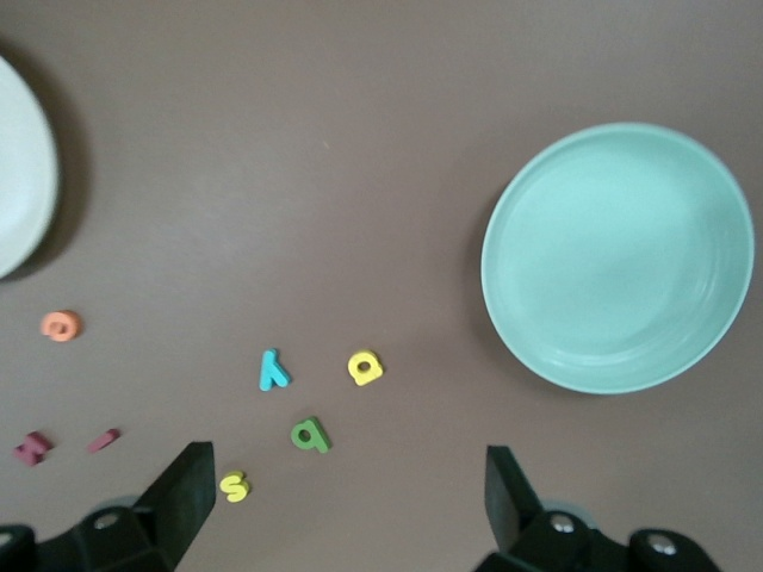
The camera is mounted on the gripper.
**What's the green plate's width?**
199mm

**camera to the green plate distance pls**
357mm

